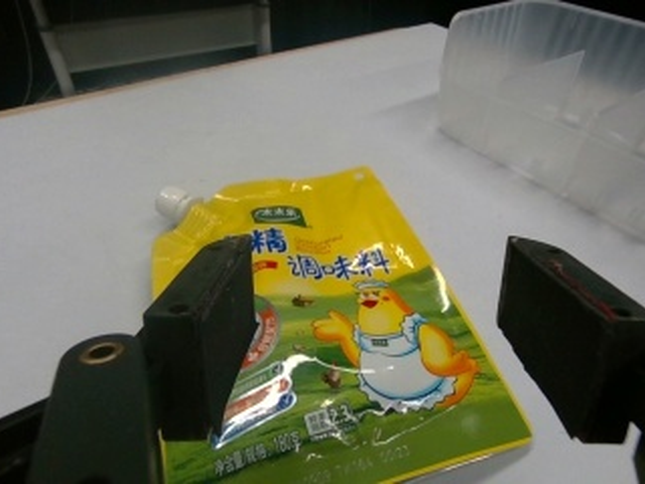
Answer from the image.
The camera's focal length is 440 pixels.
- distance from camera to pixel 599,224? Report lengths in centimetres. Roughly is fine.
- 30 centimetres
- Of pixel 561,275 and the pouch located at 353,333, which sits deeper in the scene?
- the pouch located at 353,333
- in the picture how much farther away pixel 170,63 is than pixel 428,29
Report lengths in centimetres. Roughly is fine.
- 102 centimetres
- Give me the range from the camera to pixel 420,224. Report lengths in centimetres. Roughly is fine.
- 29 centimetres
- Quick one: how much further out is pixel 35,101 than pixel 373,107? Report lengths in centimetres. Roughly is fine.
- 118 centimetres
